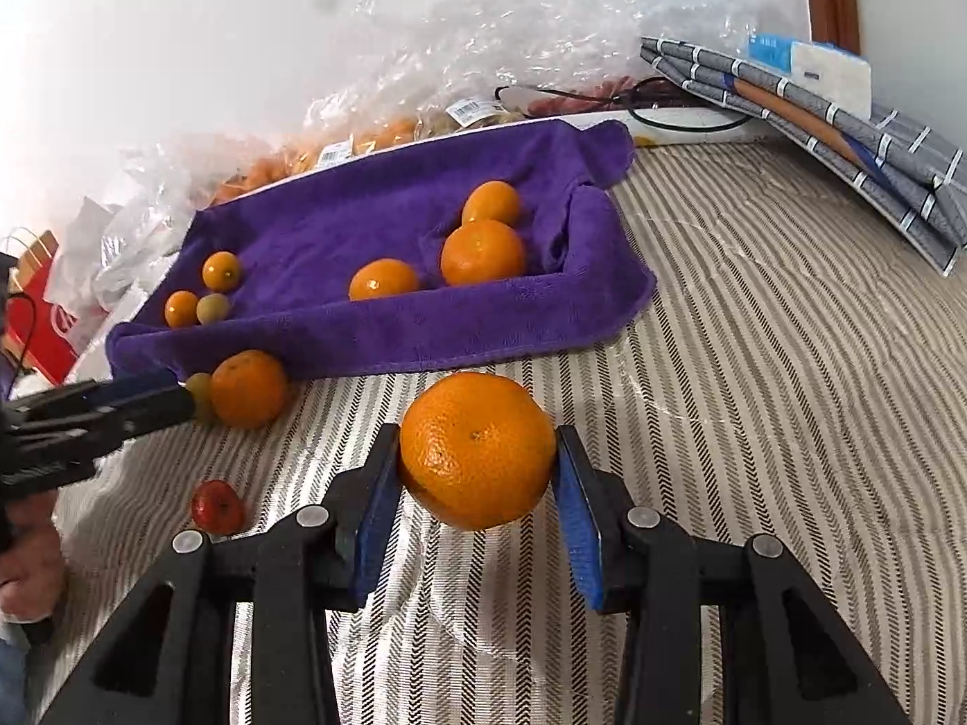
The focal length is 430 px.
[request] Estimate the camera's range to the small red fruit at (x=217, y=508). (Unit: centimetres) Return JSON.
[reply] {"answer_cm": 14.2}
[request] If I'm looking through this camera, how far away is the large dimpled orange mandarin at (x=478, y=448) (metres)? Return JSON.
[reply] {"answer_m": 0.100}
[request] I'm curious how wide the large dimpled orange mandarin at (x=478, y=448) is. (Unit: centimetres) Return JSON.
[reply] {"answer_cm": 4.0}
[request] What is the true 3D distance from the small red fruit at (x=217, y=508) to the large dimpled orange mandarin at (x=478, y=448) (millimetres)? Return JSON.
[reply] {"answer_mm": 125}
